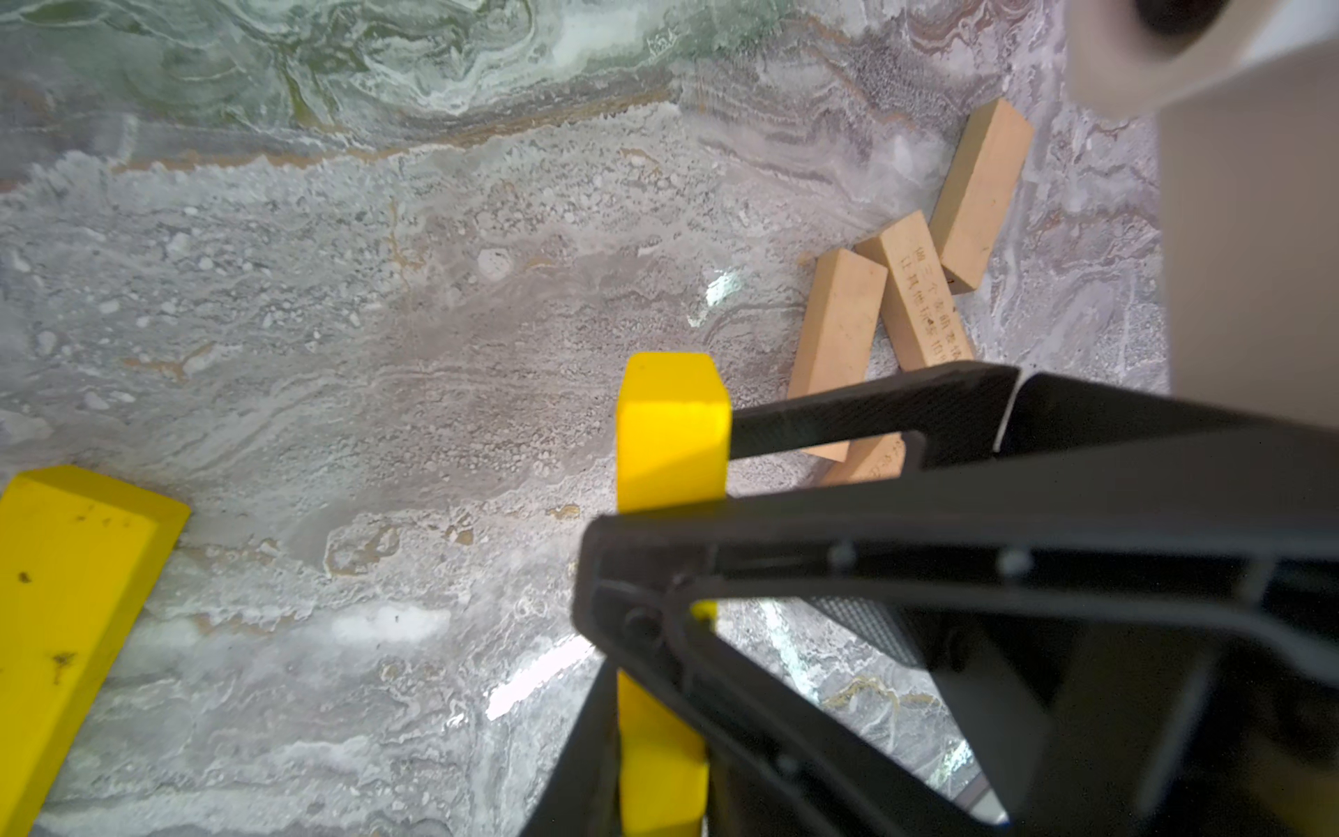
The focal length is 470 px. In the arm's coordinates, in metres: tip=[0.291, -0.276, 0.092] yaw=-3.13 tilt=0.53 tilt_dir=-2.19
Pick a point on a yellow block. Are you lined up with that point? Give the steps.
Yellow block: pixel (671, 396)
Where the gripper would land: (664, 677)
Offset right in the picture: about -0.010 m
Offset up in the picture: about 0.054 m
Picture right, in the arm's axes = (cos(yaw), sin(yaw)) = (cos(-3.13), sin(-3.13)) = (-1.000, -0.012)
Picture up, in the arm's axes = (-sin(yaw), cos(yaw)) = (0.012, -1.000)
Move = offset right * picture right + offset up * picture up = -0.010 * (-1.000, -0.012) + 0.054 * (0.012, -1.000) = (0.011, -0.054) m
Target = tip + move = (0.291, -0.276) + (0.011, -0.054) = (0.302, -0.330) m
Distance to move = sqrt(0.011^2 + (-0.054)^2) = 0.055 m
Lined up (within 0.02 m)? 0.055 >= 0.02, so no
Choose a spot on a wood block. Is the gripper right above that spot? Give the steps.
Wood block: pixel (973, 199)
Where the gripper would land: (664, 677)
Offset right in the picture: about 0.161 m
Offset up in the picture: about 0.128 m
Picture right, in the arm's axes = (cos(yaw), sin(yaw)) = (cos(-3.13), sin(-3.13)) = (-1.000, -0.012)
Picture up, in the arm's axes = (-sin(yaw), cos(yaw)) = (0.012, -1.000)
Move = offset right * picture right + offset up * picture up = 0.161 * (-1.000, -0.012) + 0.128 * (0.012, -1.000) = (-0.159, -0.130) m
Target = tip + move = (0.291, -0.276) + (-0.159, -0.130) = (0.132, -0.406) m
Distance to move = sqrt((-0.159)^2 + (-0.130)^2) = 0.205 m
Lined up (within 0.02 m)? 0.205 >= 0.02, so no
